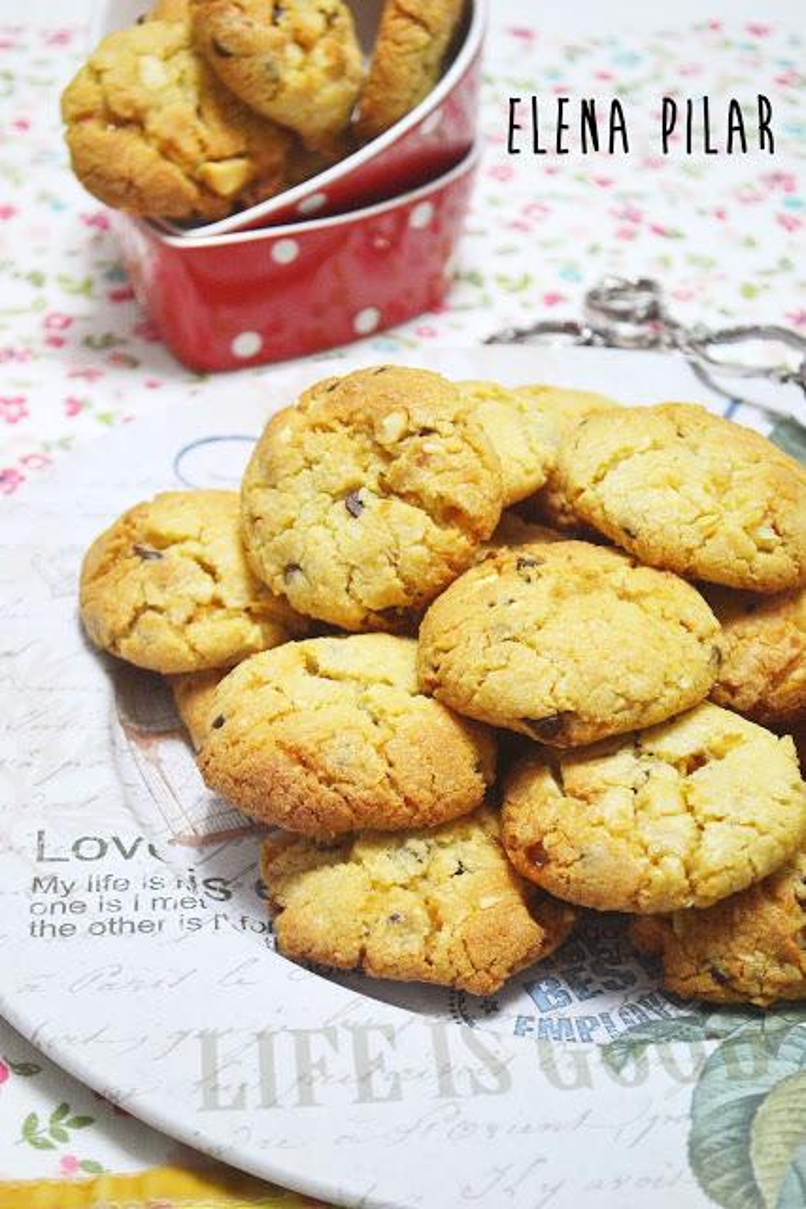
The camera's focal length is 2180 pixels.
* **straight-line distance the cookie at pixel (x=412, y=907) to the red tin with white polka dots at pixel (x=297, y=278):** 236 mm
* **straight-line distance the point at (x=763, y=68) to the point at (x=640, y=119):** 65 mm
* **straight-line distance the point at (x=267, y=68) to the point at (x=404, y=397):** 145 mm
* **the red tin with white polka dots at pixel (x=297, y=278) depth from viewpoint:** 624 mm
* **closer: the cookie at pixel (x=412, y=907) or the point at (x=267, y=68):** the cookie at pixel (x=412, y=907)
